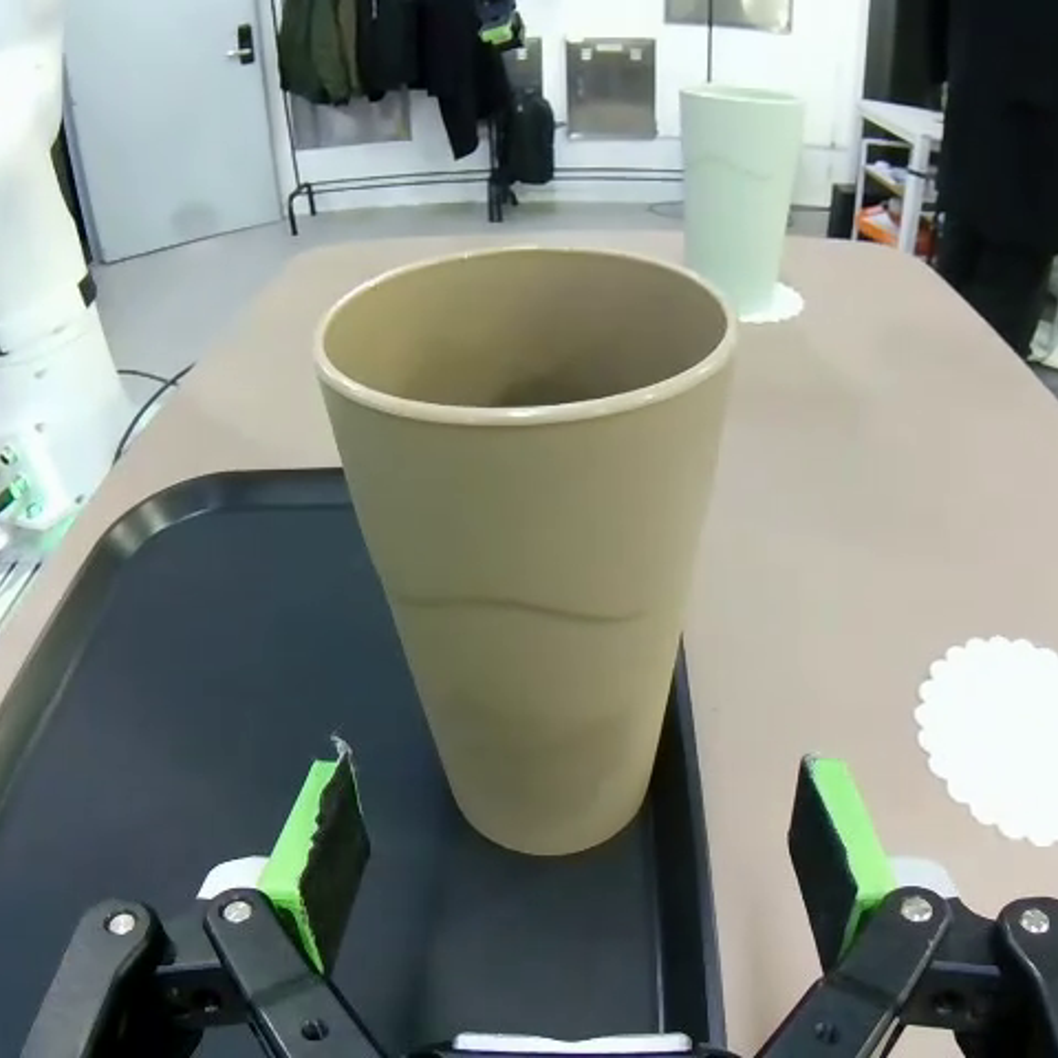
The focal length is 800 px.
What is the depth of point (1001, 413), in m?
0.441
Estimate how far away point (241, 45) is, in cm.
304.1
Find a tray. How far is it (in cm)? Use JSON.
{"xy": [219, 638], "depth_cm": 30.6}
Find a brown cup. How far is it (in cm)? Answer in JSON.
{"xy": [519, 369], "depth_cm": 20.1}
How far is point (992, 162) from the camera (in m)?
1.547
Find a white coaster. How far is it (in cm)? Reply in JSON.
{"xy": [1028, 743], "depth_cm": 25.6}
